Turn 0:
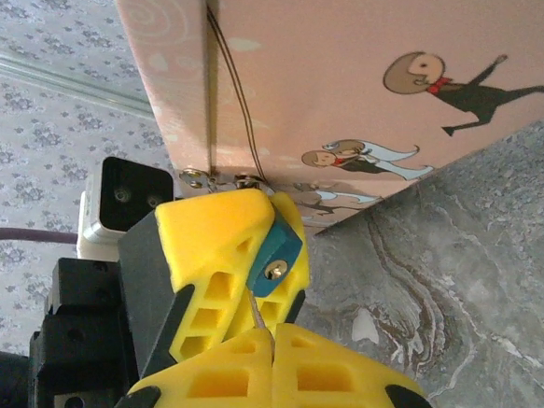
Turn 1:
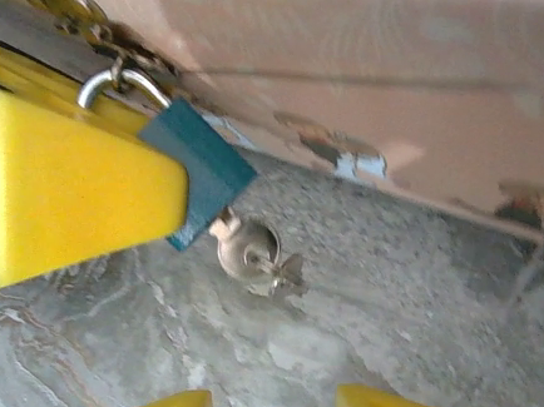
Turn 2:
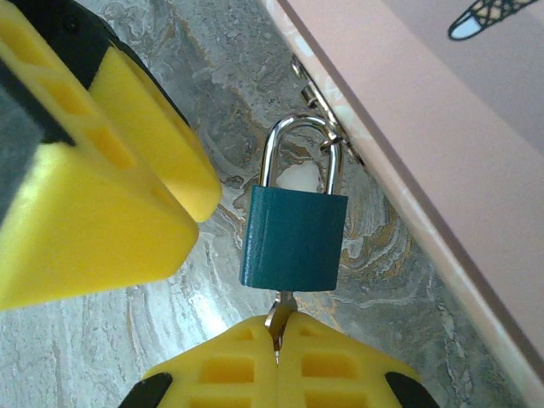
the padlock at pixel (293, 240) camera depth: 3 inches.
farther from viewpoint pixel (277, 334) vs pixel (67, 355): Pixel (67, 355).
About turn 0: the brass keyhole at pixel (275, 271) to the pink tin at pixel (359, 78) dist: 3 inches.
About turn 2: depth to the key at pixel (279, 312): 3 inches.
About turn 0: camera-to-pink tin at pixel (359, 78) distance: 3 inches.
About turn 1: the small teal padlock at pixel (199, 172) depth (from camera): 4 inches.
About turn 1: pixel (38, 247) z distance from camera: 3 inches.
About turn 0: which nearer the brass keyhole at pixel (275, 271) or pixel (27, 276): The brass keyhole at pixel (275, 271).
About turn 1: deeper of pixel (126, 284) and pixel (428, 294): Pixel (126, 284).
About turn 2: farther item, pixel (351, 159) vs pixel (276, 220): Pixel (351, 159).
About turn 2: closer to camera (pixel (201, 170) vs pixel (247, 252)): Pixel (247, 252).
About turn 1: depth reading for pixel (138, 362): 7 inches.
